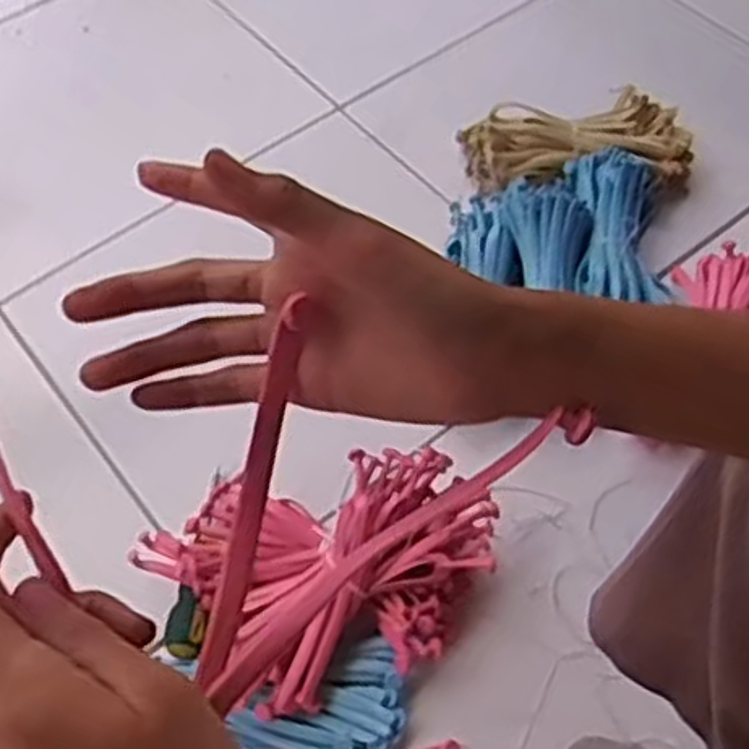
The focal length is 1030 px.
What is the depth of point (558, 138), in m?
0.98
